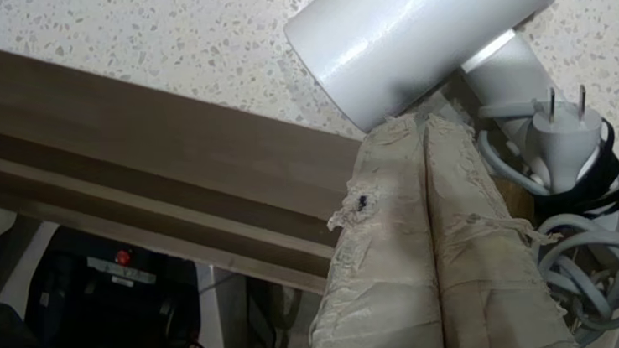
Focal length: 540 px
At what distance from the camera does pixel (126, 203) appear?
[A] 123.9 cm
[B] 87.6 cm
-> [B] 87.6 cm
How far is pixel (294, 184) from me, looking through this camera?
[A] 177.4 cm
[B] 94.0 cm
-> [B] 94.0 cm
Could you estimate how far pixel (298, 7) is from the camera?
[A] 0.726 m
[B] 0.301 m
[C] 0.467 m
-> [B] 0.301 m
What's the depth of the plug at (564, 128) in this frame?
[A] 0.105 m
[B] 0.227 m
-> [B] 0.227 m
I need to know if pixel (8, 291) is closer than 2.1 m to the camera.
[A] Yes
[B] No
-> [A] Yes
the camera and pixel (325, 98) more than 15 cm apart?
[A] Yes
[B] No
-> [A] Yes
